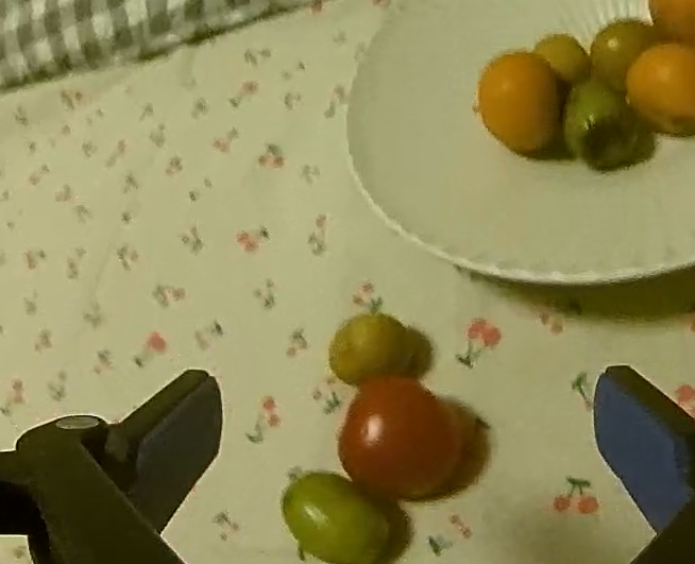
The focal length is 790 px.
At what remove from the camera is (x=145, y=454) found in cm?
10.3

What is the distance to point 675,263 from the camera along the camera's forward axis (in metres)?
0.206

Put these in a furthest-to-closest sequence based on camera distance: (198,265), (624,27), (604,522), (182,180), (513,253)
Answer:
(182,180) > (198,265) > (624,27) > (513,253) > (604,522)

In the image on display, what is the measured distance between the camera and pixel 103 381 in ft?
1.142

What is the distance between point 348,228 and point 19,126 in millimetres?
314

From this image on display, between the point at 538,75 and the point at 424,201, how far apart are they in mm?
61

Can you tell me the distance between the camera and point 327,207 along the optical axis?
0.336m

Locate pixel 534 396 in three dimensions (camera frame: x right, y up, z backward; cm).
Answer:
(5.9, -3.8, -25.0)

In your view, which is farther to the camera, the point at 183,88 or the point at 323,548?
the point at 183,88

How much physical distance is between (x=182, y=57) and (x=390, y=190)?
246 mm

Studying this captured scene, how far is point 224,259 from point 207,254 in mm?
11

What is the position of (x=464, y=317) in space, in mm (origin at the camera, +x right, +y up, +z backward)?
(41, -13, -278)

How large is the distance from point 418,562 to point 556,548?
0.142ft

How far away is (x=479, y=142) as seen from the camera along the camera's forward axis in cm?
30.1

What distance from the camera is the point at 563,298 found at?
0.263 metres

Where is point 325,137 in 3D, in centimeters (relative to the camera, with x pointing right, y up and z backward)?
(-1.0, 6.6, -36.1)

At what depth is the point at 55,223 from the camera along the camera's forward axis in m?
0.436

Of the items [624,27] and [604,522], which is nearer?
[604,522]

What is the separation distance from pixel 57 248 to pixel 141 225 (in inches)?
2.43

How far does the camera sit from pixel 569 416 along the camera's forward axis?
9.47 inches

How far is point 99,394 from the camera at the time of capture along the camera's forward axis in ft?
1.130

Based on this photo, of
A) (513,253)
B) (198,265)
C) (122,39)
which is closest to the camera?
(513,253)

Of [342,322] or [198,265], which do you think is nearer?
[342,322]
